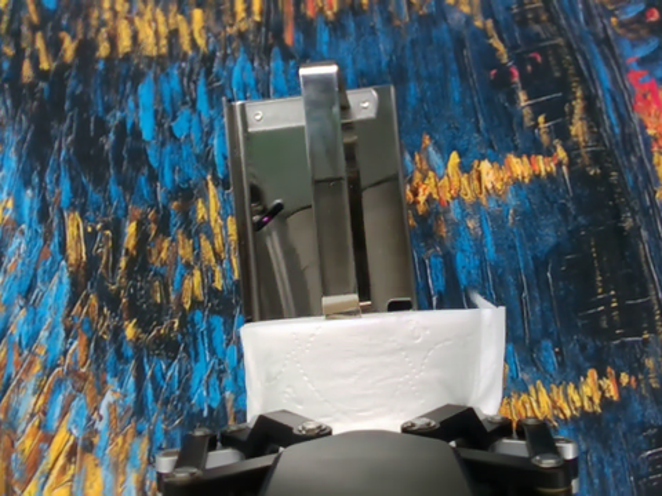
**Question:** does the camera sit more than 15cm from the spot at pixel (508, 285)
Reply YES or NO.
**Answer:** YES

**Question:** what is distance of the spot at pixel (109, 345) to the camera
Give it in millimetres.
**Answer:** 377mm

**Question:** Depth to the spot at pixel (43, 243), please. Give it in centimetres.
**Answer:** 38.5cm

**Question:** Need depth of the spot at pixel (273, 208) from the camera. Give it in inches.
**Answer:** 14.7in

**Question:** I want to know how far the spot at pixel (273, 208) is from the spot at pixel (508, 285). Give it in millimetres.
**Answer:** 148mm

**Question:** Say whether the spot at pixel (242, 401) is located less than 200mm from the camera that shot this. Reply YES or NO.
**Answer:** NO

